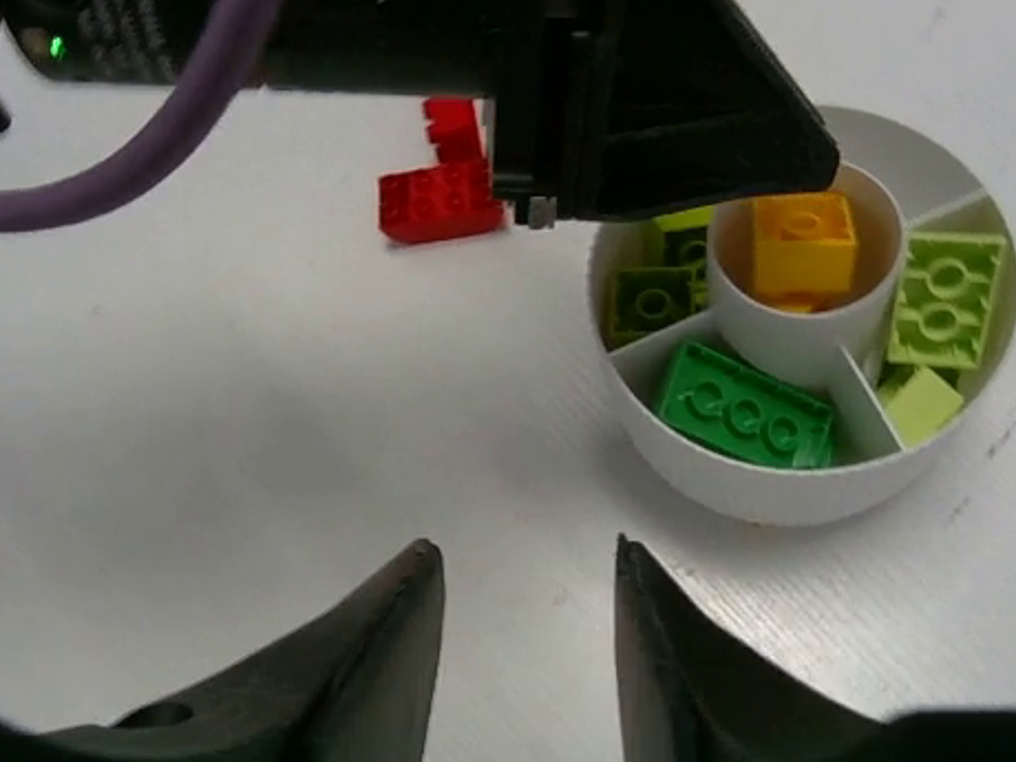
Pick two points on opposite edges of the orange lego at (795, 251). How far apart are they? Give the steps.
True size ≈ 3.3 cm
Edges: (752, 251), (858, 251)
Size in pixels = 858 - 752 = 106 px
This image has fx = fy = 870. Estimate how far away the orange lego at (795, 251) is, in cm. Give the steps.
Depth = focal length · true size / size in pixels = 870 · 3.3 / 106 = 27.1 cm
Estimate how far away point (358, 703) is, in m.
0.090
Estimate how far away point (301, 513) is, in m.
0.403
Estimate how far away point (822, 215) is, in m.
0.294
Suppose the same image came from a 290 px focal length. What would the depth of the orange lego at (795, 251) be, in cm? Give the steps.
Depth = focal length · true size / size in pixels = 290 · 3.3 / 106 = 9.0 cm
